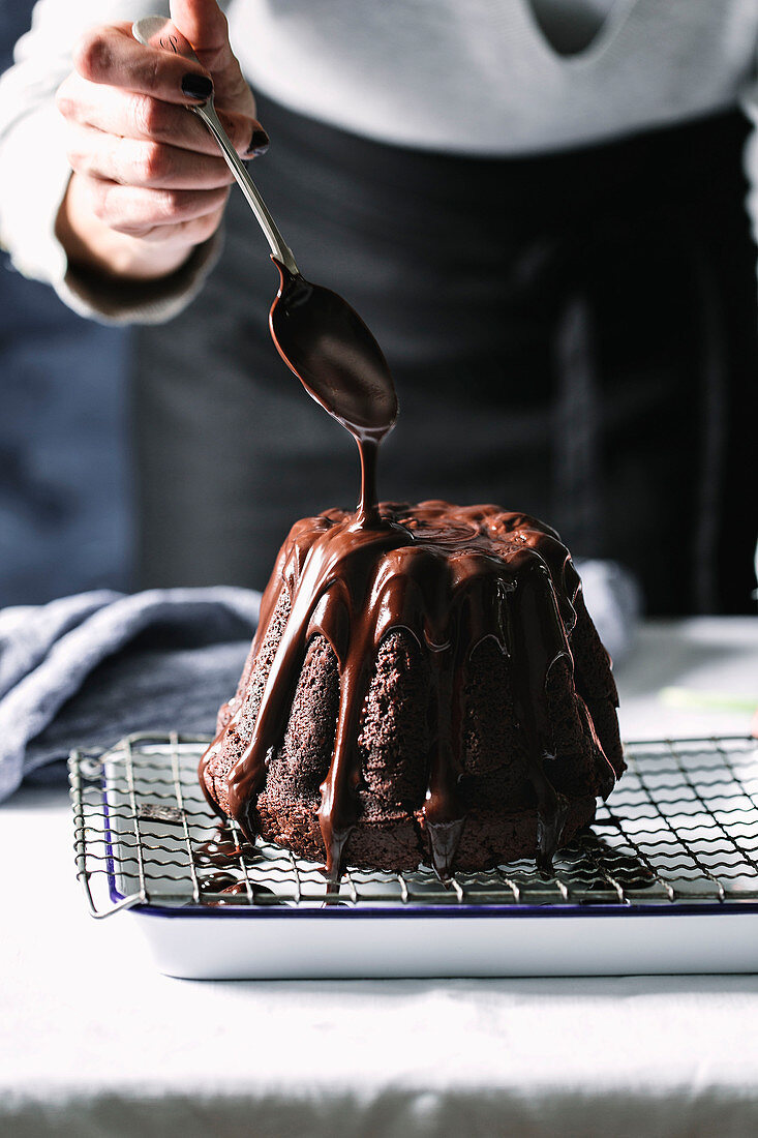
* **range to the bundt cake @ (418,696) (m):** 0.67
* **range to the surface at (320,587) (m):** 0.68
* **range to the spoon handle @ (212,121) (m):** 0.70
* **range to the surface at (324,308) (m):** 0.71
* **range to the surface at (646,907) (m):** 0.61
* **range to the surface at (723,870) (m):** 0.68
